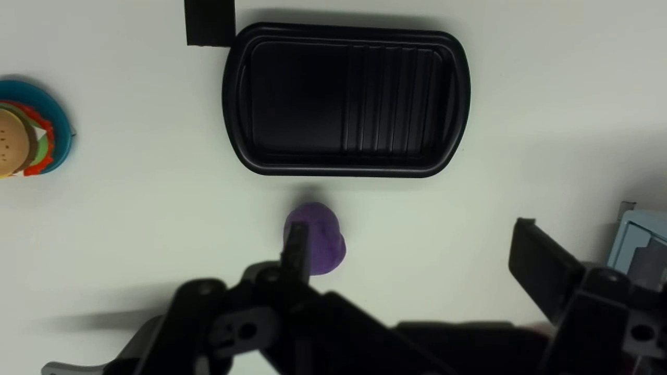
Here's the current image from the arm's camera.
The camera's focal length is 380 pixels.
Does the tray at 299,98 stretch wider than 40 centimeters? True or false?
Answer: false
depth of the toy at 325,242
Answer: Depth: 40.0 centimeters.
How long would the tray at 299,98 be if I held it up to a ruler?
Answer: That's around 25.4 centimeters.
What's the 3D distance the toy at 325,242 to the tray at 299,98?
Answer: Best guess: 15.7 centimeters.
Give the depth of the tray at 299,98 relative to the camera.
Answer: About 41.1 centimeters from the camera.
